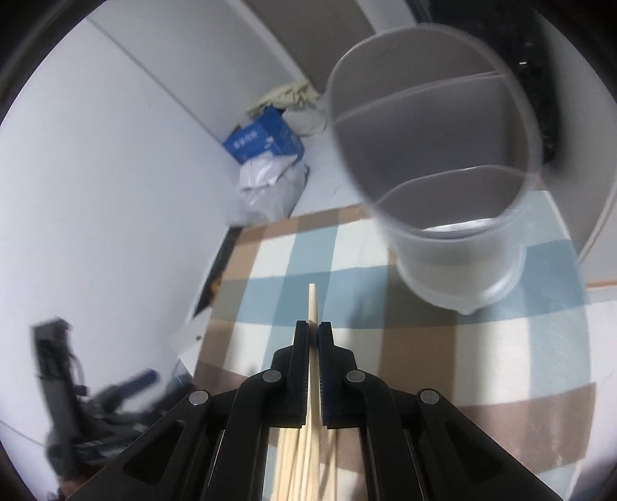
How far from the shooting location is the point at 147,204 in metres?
0.754

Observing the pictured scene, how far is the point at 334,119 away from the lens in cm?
10.6

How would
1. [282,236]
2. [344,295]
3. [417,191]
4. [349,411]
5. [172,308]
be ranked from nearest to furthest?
[349,411], [417,191], [344,295], [282,236], [172,308]

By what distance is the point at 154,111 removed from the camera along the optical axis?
71.5 cm

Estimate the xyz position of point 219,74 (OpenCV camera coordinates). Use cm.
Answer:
(-57.2, -118.1, 100.2)

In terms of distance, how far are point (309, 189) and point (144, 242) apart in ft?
2.428

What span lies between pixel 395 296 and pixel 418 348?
0.048 meters

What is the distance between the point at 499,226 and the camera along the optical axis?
2.84 inches

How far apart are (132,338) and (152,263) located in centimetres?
30.5

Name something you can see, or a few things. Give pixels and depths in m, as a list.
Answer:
- holder (455, 247): 0.088 m

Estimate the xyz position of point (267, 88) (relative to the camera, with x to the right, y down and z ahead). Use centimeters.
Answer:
(-33.6, -133.7, 137.2)

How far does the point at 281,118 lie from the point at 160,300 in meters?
1.063

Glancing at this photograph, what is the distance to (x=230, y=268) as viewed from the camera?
1.061 feet

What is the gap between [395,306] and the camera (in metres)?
0.180

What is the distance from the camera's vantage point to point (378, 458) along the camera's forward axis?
4.3 centimetres

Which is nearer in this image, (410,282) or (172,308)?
(410,282)

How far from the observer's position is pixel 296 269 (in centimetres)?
25.9
